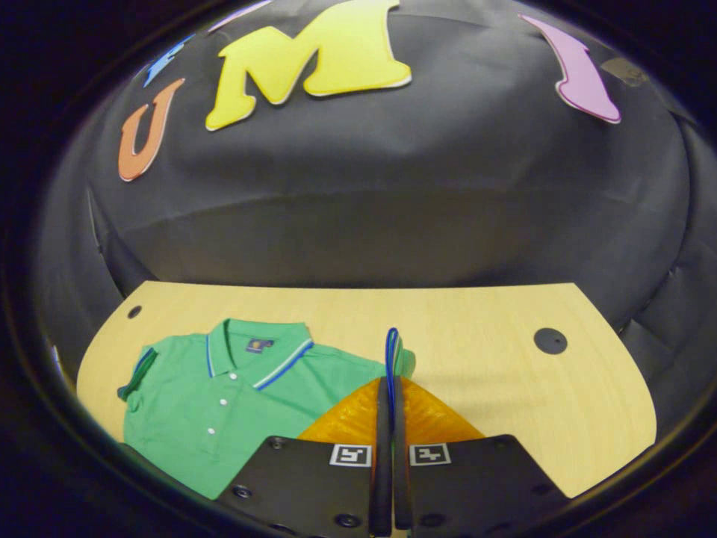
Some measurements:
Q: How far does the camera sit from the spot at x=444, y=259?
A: Looks like 361 mm.
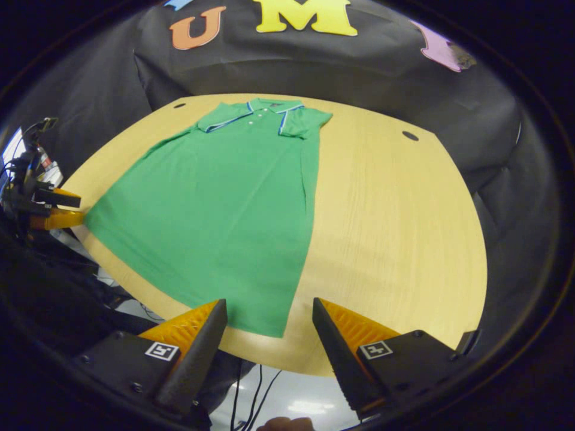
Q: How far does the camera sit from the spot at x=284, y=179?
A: Looks like 290 mm.
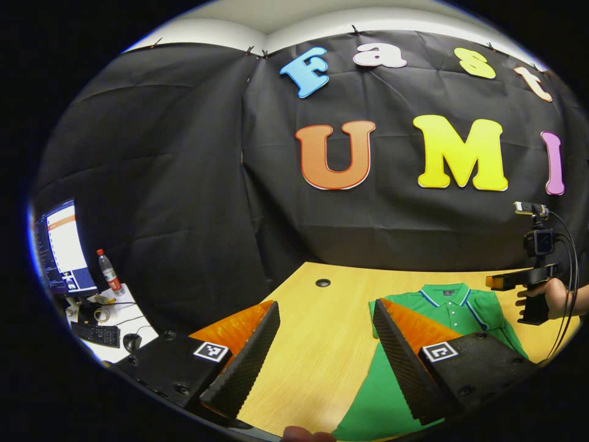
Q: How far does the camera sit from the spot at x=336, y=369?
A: Looks like 259 mm.
